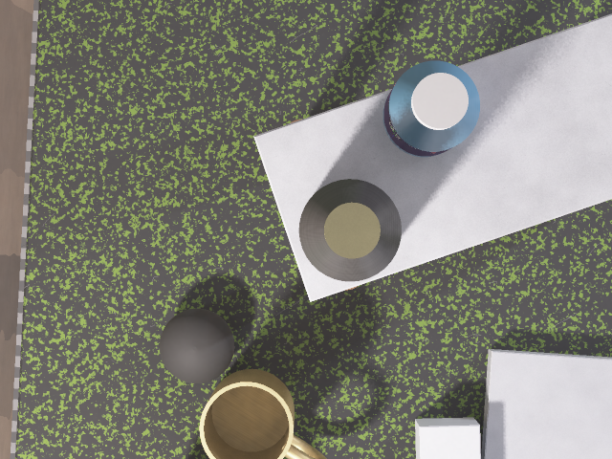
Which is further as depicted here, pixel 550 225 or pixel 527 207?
pixel 550 225

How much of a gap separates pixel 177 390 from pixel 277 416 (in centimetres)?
8.0

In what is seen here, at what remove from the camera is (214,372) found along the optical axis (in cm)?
131.9

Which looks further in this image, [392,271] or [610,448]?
[610,448]

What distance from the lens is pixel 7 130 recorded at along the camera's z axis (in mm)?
2148

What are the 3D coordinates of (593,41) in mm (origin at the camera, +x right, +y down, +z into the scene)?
(176, -115, 1079)

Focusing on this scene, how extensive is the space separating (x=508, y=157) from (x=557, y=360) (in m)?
0.303

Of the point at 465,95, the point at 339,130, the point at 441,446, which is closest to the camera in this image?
the point at 465,95

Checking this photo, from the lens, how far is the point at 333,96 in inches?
53.66

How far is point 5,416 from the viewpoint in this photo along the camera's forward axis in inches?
88.36

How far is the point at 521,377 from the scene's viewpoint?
1.338 metres

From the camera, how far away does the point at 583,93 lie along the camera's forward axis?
3.540ft

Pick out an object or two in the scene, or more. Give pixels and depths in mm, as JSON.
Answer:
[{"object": "ball", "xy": [197, 345], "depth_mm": 1307}]

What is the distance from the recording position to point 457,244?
1.079 m

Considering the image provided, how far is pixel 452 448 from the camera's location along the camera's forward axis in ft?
4.297

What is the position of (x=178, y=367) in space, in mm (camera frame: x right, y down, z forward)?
(-95, 103, 1314)

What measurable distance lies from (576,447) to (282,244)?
0.272 metres

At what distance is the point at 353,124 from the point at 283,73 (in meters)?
0.293
